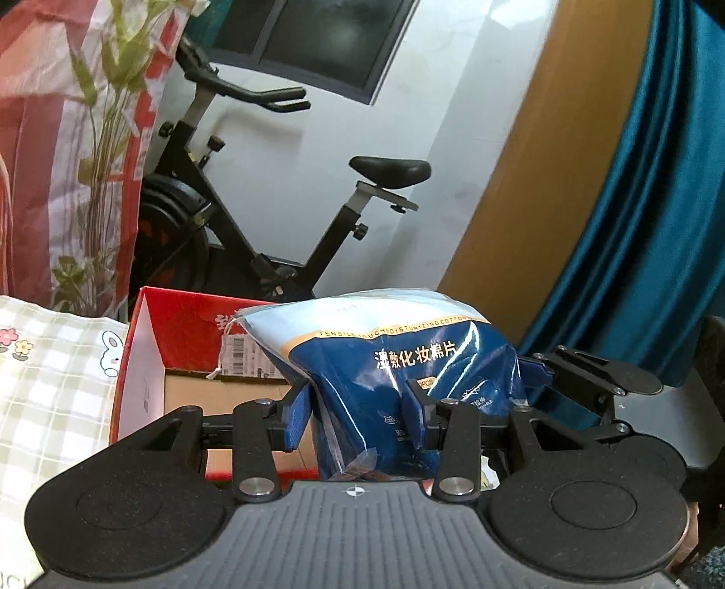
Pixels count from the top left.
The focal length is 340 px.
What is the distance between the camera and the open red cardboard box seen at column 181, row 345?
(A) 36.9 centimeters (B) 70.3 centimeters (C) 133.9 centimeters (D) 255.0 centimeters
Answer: (A)
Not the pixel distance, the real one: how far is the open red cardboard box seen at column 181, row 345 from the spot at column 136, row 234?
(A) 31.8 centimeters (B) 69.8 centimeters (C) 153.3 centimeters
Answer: (B)
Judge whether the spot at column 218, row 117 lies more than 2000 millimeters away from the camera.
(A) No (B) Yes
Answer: (A)
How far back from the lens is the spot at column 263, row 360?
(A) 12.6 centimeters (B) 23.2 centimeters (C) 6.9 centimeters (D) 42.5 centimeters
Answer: (D)
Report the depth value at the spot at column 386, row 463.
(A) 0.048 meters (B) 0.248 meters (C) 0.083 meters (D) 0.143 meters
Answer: (D)
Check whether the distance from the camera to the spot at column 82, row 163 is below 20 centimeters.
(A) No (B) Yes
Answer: (A)
